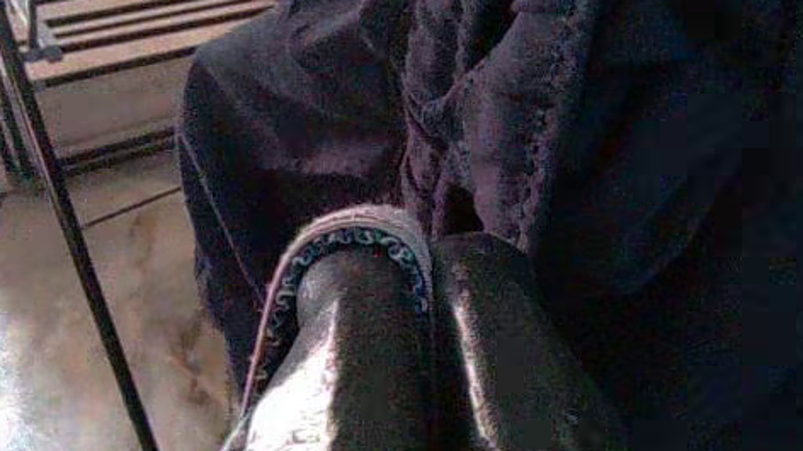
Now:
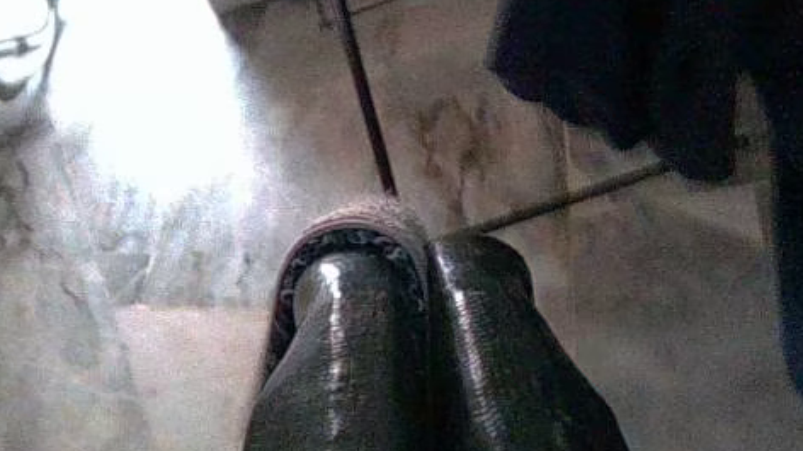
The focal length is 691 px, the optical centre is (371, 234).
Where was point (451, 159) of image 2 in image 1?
[218, 381]
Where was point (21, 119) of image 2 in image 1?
out of view
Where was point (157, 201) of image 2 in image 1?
out of view
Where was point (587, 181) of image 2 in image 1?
hidden
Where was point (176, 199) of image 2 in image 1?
out of view
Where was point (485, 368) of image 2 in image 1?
on the gripper
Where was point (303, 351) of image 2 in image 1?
on the gripper
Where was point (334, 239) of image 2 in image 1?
on the gripper
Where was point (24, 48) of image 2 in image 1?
out of view
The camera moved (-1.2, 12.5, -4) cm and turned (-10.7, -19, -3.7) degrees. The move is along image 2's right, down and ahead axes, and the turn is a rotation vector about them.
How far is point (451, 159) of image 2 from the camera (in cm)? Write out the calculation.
Same point in image 1: (218, 381)
Lens distortion: small
Without the rotation = (218, 381) rotated by (10.7, 19, 3.7) degrees = (446, 245)
Disparity in y = 245 - 159 = 86 px
Pixels from centre = 245 - 234 = 11 px
Depth = (focal length × move down - pixels from centre × move ahead) / disparity = (691 × 12.5 - 11 × (-4)) / 86 = (8637.5 - (-44)) / 86 = 8681.5 / 86 = 100.9 cm
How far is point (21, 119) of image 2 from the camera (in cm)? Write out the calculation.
Same point in image 1: out of view, so can't triangulate
Estimated depth ≈ 124.9 cm
